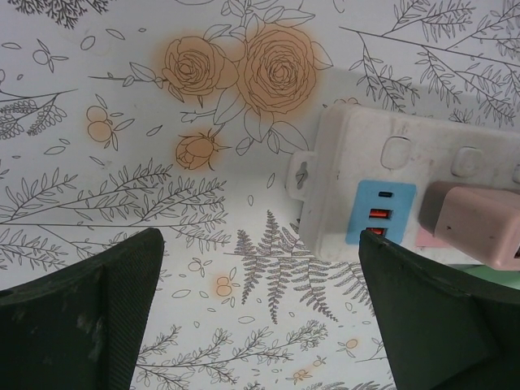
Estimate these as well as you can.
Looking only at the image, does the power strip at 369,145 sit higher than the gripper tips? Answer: Yes.
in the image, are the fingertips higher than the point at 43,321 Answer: Yes.
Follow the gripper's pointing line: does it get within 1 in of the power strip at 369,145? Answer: no
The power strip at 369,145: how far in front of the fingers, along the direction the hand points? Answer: That'd be 1.2 in.
